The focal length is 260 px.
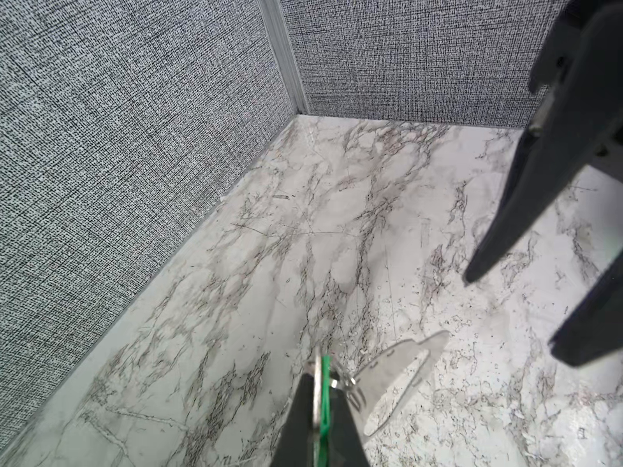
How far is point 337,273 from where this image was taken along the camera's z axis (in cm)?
43.5

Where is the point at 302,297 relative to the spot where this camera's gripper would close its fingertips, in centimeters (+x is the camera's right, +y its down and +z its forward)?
(-1.5, 4.6, 33.3)

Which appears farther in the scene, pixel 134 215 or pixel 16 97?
pixel 134 215

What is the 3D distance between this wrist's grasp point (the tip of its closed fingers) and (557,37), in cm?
16.0

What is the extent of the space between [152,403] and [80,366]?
0.624 feet

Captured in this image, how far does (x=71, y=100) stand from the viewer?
42.8 cm

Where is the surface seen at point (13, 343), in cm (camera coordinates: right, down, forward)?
(-48.4, 16.7, 43.2)

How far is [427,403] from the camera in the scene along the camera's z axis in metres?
0.30

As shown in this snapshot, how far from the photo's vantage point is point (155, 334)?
0.47 metres

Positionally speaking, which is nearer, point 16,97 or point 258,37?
point 16,97

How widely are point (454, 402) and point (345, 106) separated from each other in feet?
2.33

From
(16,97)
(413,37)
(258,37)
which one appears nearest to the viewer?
(16,97)

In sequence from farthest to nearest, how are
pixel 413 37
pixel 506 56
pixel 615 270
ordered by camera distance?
pixel 413 37, pixel 506 56, pixel 615 270

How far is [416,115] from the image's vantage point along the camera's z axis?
67.4cm

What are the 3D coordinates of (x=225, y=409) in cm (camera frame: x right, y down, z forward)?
(-11.9, 22.8, 35.8)

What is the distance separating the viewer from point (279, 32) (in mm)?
698

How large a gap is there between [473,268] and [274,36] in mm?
799

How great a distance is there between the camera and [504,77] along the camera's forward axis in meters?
0.53

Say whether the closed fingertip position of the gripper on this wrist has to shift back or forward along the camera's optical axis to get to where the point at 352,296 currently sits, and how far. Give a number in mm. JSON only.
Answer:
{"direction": "forward", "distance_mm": 310}

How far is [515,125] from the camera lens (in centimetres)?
57.4

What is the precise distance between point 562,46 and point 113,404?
0.60m

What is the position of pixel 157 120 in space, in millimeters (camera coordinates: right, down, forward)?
(-307, -211, 535)

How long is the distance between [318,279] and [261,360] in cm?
14.4

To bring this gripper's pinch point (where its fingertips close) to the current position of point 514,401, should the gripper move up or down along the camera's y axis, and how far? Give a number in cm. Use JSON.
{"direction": "down", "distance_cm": 12.0}

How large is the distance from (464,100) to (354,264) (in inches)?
18.06

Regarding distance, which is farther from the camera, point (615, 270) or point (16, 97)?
point (16, 97)

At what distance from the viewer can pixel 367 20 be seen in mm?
584
